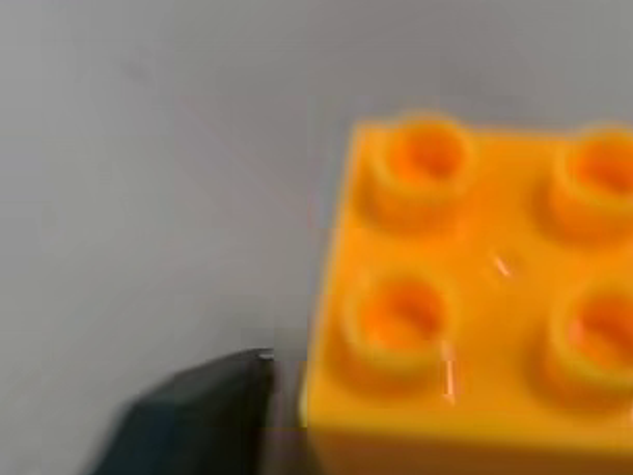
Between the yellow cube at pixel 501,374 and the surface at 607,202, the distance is 2 centimeters.
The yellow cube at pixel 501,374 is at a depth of 7 centimeters.
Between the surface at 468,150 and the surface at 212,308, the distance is 4 centimeters.
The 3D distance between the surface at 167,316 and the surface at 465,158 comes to 4 centimeters.
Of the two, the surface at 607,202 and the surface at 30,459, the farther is the surface at 30,459.
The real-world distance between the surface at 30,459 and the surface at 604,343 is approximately 7 centimeters.
